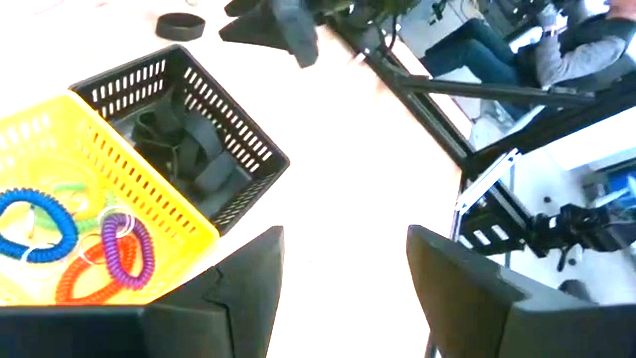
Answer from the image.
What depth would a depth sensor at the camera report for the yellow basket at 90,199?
9.6 in.
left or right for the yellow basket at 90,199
Left.
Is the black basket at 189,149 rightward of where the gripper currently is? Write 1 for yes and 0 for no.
0
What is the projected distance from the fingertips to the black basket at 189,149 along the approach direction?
7.5 in.
